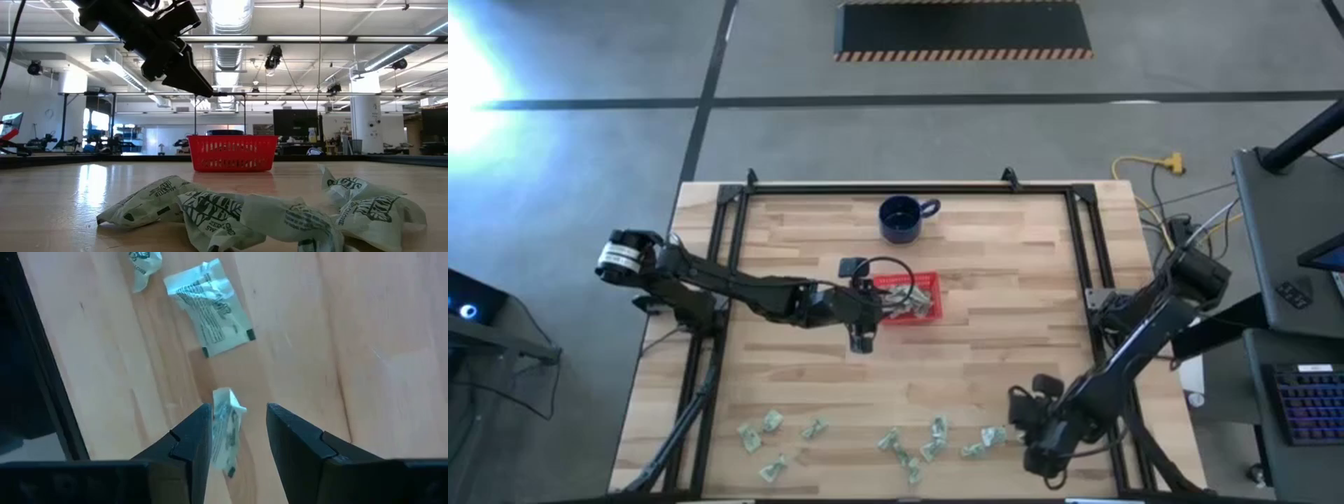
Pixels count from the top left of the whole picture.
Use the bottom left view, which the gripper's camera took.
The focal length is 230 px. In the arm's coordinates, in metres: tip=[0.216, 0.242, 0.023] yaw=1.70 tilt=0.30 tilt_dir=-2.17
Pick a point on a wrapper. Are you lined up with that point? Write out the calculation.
Wrapper: pixel (225, 426)
Where the gripper would land: (251, 399)
Offset right in the picture ≈ -0.014 m
Offset up in the picture ≈ -0.016 m
Picture right, in the arm's axes = (cos(yaw), sin(yaw)) = (cos(1.70), sin(1.70)) = (-0.129, 0.992)
Picture up, in the arm's axes = (-sin(yaw), cos(yaw)) = (-0.992, -0.129)
Move = offset right × picture right + offset up × picture up = -0.014 × (-0.129, 0.992) + (-0.016) × (-0.992, -0.129) = (0.018, -0.012) m
Target = tip + move = (0.216, 0.242) + (0.018, -0.012) = (0.234, 0.230) m
Distance to move = √(0.018² + (-0.012)²) = 0.022 m
Lined up (within 0.02 m)? 0.022 ≥ 0.02, so no
